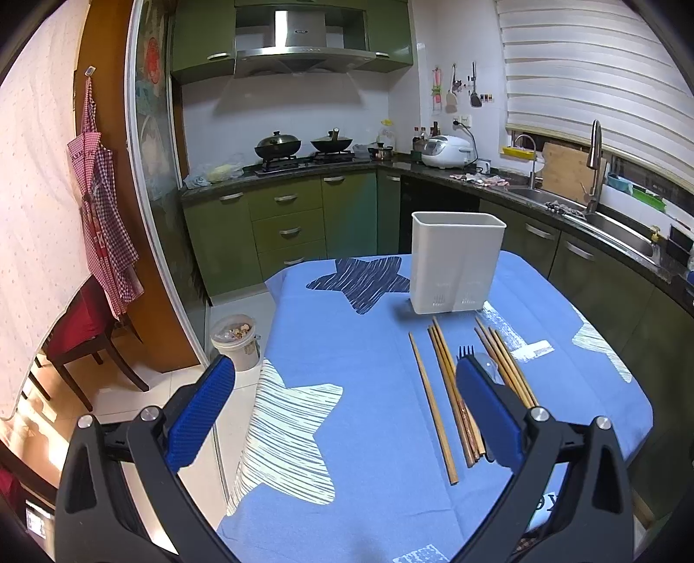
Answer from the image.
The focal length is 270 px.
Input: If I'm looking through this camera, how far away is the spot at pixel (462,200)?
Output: It's roughly 109.9 centimeters from the lens.
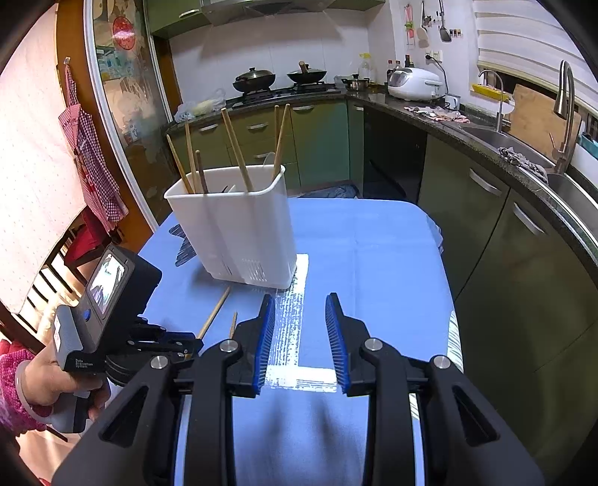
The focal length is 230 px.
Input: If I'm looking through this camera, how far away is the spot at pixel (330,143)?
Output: It's roughly 155.8 centimeters from the lens.
